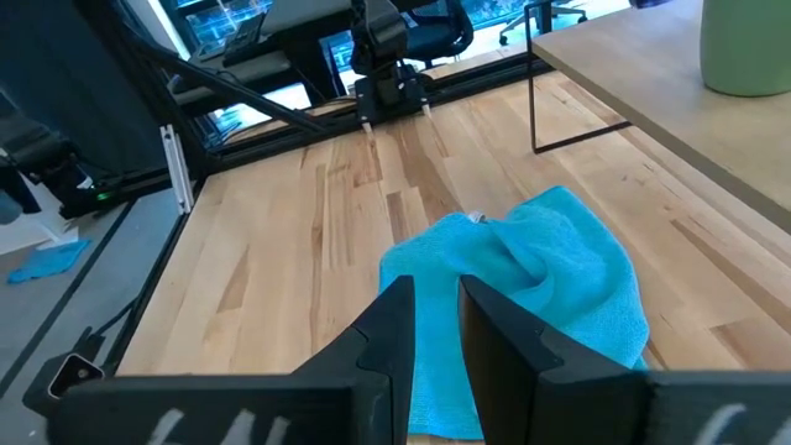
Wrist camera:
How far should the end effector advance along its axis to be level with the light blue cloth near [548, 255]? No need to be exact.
about 202 millimeters
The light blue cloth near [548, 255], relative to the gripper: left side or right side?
right
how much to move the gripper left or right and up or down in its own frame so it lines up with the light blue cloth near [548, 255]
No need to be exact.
108 millimeters to the right, 84 millimeters down
